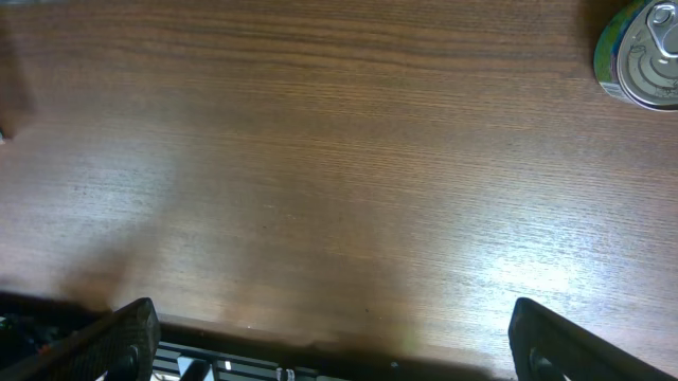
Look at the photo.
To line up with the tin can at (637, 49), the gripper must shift right.
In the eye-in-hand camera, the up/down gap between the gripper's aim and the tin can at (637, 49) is 63 mm up.
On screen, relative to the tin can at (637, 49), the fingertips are lower.
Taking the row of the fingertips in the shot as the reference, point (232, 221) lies above it.
